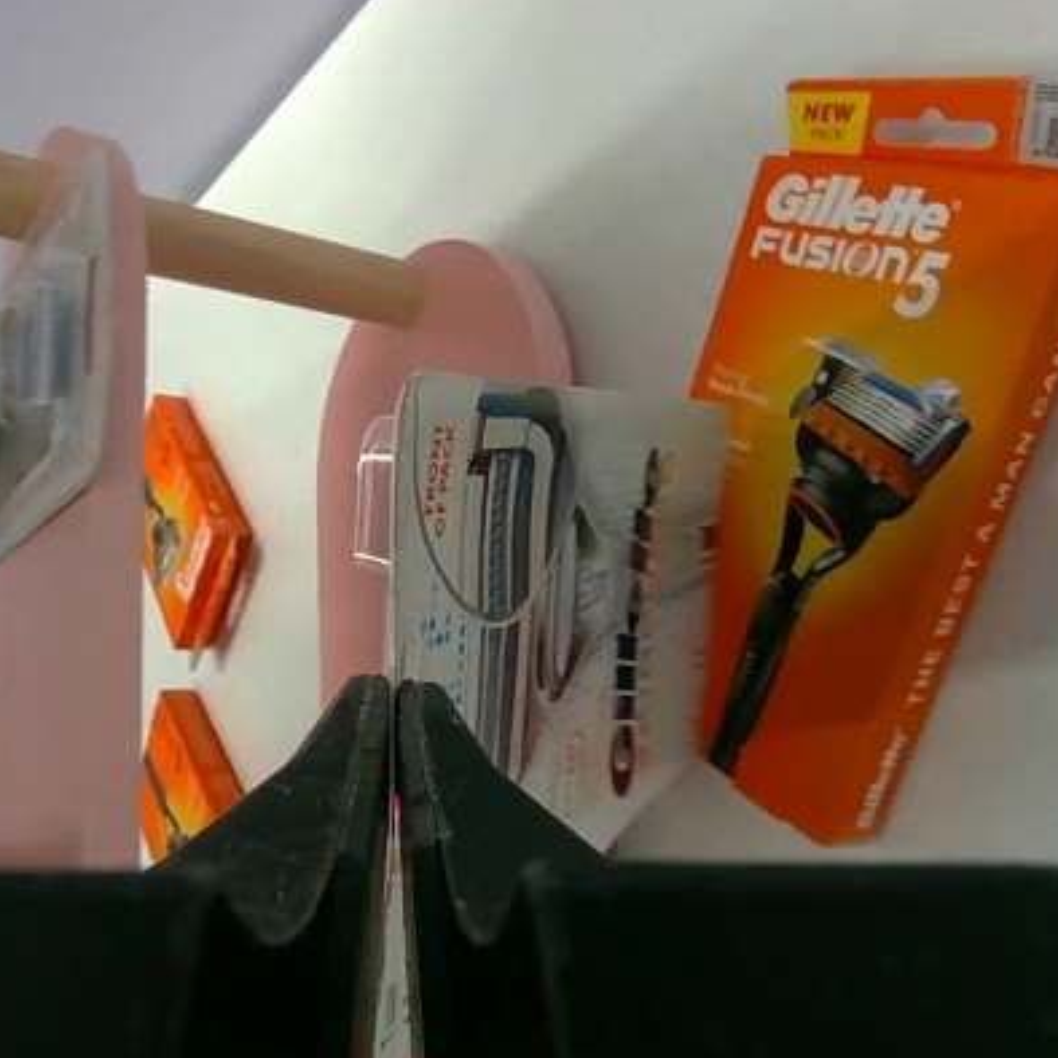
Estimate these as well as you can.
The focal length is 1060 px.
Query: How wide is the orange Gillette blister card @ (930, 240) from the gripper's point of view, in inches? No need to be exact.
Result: around 4 inches
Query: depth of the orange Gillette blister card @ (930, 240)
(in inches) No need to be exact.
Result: around 11 inches
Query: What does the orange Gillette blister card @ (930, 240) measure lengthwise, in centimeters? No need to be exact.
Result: around 20 centimeters
